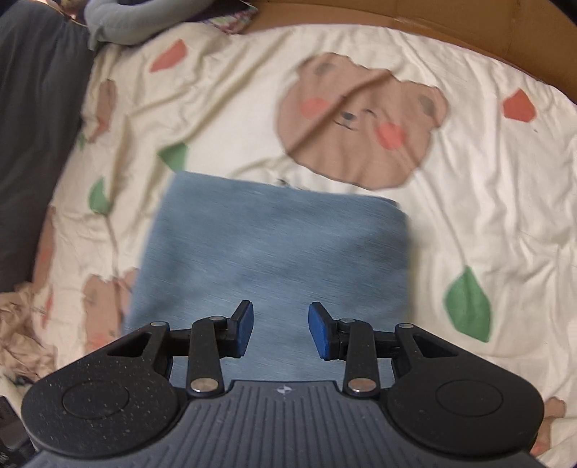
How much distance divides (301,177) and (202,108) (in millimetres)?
191

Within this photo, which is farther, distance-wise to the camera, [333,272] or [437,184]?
[437,184]

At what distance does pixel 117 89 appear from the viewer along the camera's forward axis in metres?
0.372

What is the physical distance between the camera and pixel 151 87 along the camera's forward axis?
1.171 ft

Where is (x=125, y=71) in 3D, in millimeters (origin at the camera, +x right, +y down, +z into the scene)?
(-302, -328, 360)

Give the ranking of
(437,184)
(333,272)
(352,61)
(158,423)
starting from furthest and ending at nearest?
(352,61) > (437,184) > (333,272) > (158,423)

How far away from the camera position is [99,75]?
374mm

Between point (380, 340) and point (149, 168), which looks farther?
point (149, 168)

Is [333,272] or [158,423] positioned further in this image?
[333,272]

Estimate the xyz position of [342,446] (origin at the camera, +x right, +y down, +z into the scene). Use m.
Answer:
(0.010, 0.036, 0.039)

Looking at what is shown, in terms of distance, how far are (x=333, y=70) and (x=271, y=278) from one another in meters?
0.289

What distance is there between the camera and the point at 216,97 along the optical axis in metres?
0.335

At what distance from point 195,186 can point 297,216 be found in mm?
96

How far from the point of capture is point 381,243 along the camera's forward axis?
0.209 meters

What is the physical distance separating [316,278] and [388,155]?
162 mm

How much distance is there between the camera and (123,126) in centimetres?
35.4

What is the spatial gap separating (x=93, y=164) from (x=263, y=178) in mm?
334

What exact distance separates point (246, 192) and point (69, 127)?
51.4 centimetres

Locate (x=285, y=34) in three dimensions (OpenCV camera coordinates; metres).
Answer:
(-0.003, -0.338, 0.336)

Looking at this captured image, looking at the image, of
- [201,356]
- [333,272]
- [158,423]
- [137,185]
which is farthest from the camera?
[137,185]

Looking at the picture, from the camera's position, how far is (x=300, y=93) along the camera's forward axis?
0.310 m

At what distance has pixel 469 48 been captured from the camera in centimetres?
27.1

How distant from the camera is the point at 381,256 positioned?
0.211m
